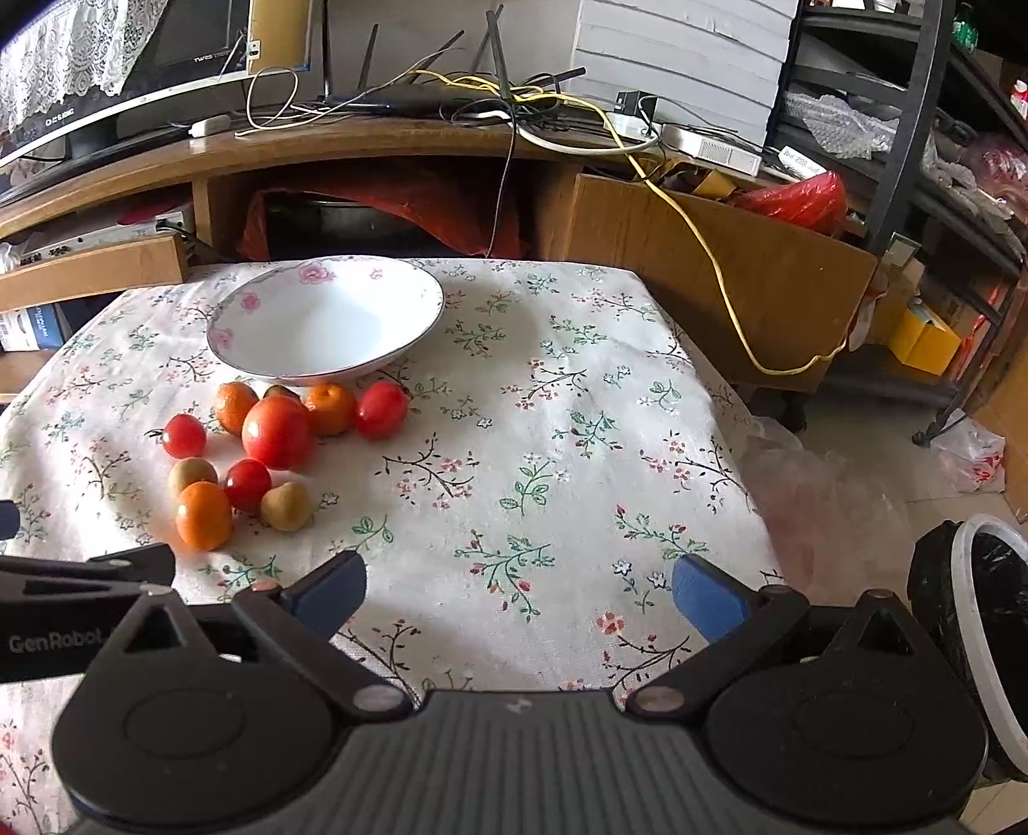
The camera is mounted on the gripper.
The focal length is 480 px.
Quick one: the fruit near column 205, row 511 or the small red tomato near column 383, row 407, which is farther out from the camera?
The small red tomato is the farther one.
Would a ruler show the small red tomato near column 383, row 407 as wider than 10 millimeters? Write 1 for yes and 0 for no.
1
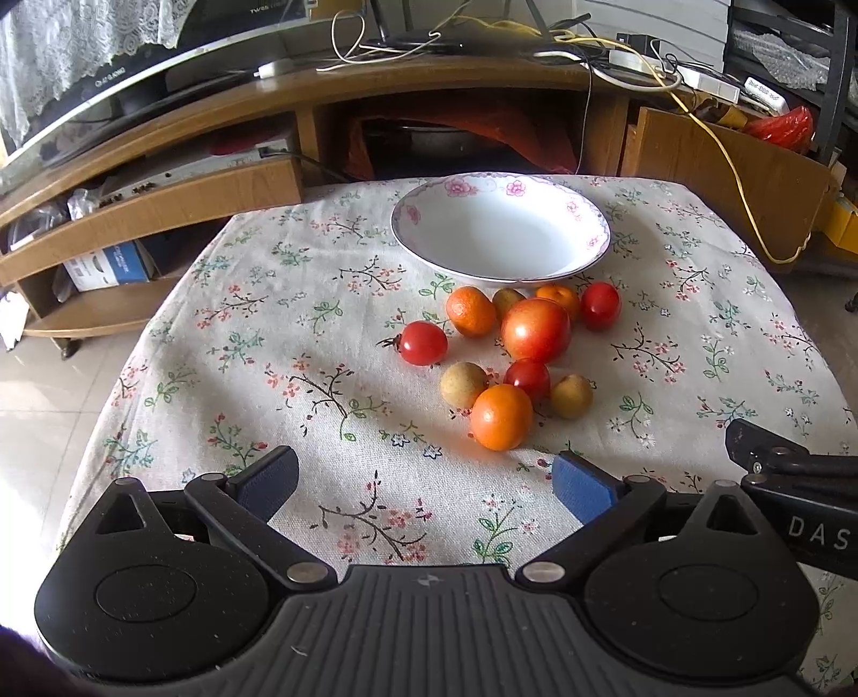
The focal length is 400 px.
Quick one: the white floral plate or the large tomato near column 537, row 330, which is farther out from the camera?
The white floral plate is the farther one.
